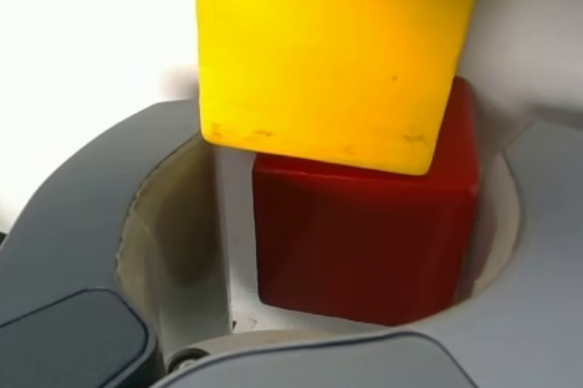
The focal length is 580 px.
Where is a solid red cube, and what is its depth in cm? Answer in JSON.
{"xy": [357, 244], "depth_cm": 10.8}
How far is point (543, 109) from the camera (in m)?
0.126
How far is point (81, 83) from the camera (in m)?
0.159
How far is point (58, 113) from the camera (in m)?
0.169
